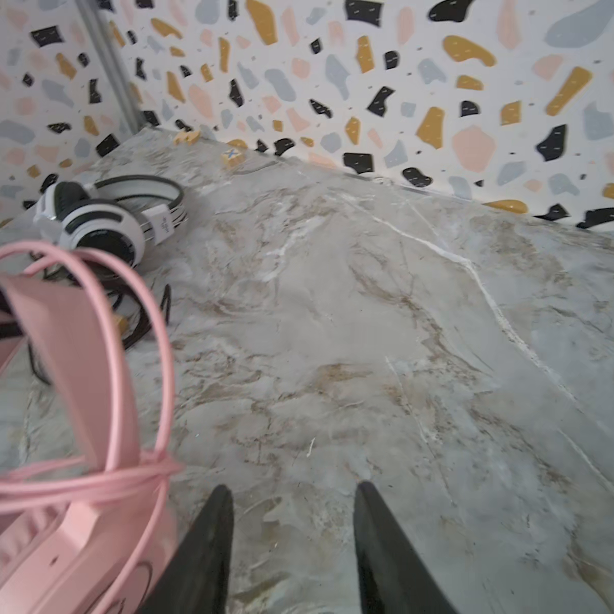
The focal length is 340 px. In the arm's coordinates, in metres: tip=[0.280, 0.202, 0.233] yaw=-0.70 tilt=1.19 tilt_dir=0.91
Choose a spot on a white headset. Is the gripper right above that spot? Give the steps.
White headset: pixel (84, 216)
Going straight down, the gripper lands at: (312, 581)
Gap right in the image ≈ -0.252 m
Gap up in the image ≈ 0.316 m
Image right, in the arm's axes = (cos(yaw), sin(yaw)) = (cos(-0.70), sin(-0.70)) = (0.765, -0.644)
Image up, in the arm's axes = (-sin(yaw), cos(yaw)) = (0.644, 0.765)
Move = gap right * image right + gap up * image up = -0.252 * (0.765, -0.644) + 0.316 * (0.644, 0.765) = (0.011, 0.404) m
New position = tip + move = (0.280, 0.202) + (0.011, 0.404) = (0.291, 0.606) m
Distance to move = sqrt(0.011^2 + 0.404^2) = 0.404 m
Lined up (within 0.02 m)? 0.404 >= 0.02, so no
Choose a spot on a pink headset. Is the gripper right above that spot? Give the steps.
Pink headset: pixel (6, 544)
Going straight down, the gripper lands at: (312, 581)
Gap right in the image ≈ -0.121 m
Gap up in the image ≈ 0.000 m
Image right, in the arm's axes = (cos(yaw), sin(yaw)) = (cos(-0.70), sin(-0.70)) = (0.765, -0.644)
Image up, in the arm's axes = (-sin(yaw), cos(yaw)) = (0.644, 0.765)
Move = gap right * image right + gap up * image up = -0.121 * (0.765, -0.644) + 0.000 * (0.644, 0.765) = (-0.093, 0.078) m
New position = tip + move = (0.280, 0.202) + (-0.093, 0.078) = (0.187, 0.280) m
Distance to move = sqrt((-0.093)^2 + 0.078^2) = 0.121 m
Lined up (within 0.02 m)? 0.121 >= 0.02, so no
